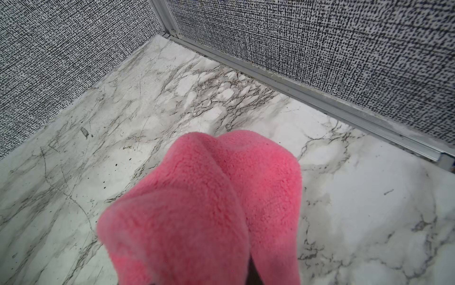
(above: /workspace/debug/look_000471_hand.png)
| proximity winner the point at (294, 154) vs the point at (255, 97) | the point at (294, 154) |
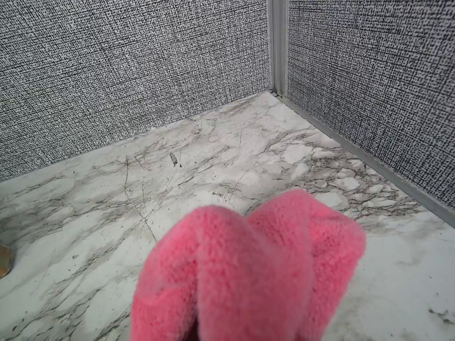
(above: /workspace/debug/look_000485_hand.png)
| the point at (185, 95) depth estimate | 48 cm |
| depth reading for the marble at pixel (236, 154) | 37 cm |
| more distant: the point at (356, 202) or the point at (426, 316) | the point at (356, 202) |
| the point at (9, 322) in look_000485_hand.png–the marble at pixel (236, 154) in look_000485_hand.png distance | 37 cm |
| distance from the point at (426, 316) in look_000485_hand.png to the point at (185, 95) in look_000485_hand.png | 52 cm |
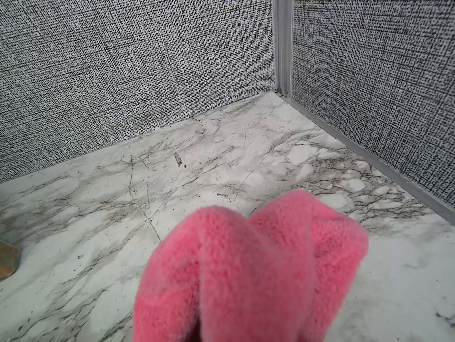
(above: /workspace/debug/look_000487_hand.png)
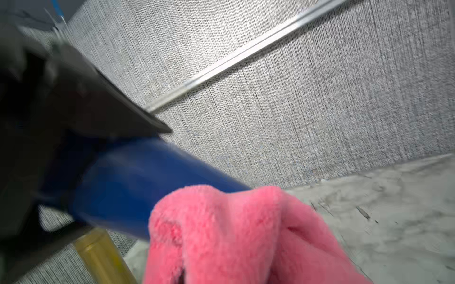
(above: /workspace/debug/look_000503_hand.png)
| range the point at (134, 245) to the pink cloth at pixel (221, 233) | 82 cm |
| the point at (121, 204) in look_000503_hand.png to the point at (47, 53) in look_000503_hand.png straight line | 7 cm |
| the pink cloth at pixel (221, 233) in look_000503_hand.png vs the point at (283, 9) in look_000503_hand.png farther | the point at (283, 9) in look_000503_hand.png |
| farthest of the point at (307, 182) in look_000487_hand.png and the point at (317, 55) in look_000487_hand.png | the point at (317, 55) in look_000487_hand.png |
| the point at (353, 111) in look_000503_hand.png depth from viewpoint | 46 cm |
